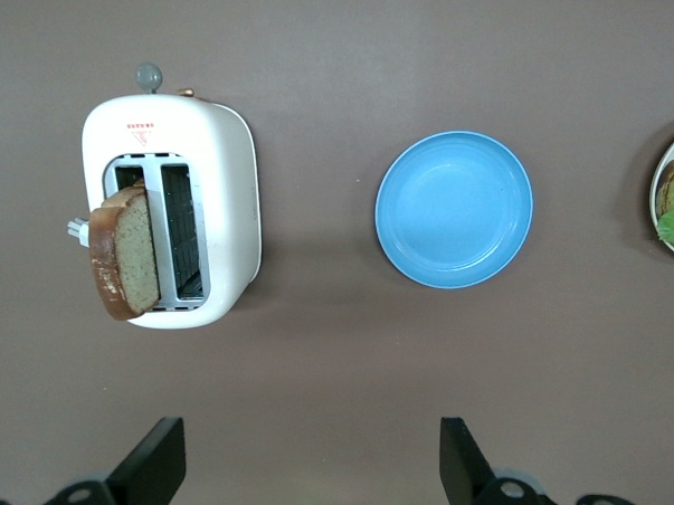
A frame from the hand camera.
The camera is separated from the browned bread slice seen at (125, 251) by 0.357 m.
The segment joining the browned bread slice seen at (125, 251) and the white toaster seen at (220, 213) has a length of 0.090 m.
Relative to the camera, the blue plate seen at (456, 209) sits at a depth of 0.560 m.
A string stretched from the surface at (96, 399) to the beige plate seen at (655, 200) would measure 0.818 m.
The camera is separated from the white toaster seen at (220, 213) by 0.408 m.
